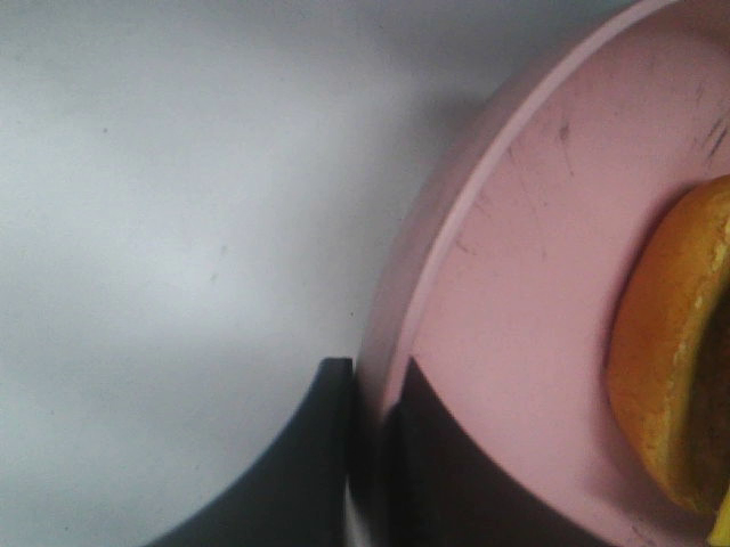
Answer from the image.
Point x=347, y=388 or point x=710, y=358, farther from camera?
Point x=710, y=358
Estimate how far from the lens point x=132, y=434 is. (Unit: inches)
7.8 in
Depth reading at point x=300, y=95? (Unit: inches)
8.0 in
